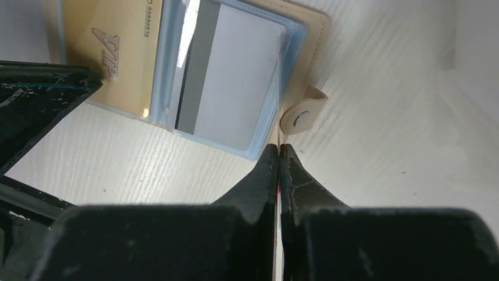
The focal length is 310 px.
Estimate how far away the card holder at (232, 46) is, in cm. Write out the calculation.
True size ≈ 15.6 cm
Edge pixels: (45, 4), (304, 92)
Size in the image = √((304 − 45)² + (92 − 4)²) = 274 px
Distance = focal length × true size / size in the image = 310 × 15.6 / 274 = 17.6 cm
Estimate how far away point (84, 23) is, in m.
0.173
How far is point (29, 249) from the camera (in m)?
0.289
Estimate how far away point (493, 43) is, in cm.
16.1
